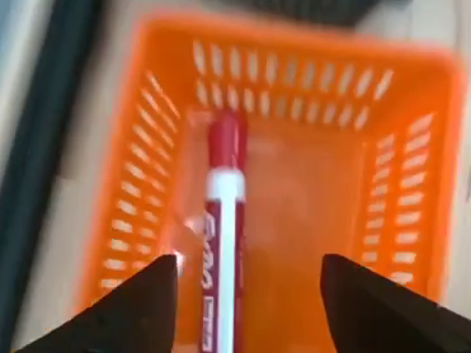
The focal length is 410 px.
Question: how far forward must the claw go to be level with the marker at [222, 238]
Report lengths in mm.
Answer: Along the tool axis, the marker at [222, 238] sits beyond the tool tip by 57 millimetres.

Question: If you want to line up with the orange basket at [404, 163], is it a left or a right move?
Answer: Relative to the gripper, the orange basket at [404, 163] is on the right.

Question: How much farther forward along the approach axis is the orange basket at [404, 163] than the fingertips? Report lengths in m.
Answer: In the pointing direction, the distance still to close between the jaws and the orange basket at [404, 163] is 0.055 metres.

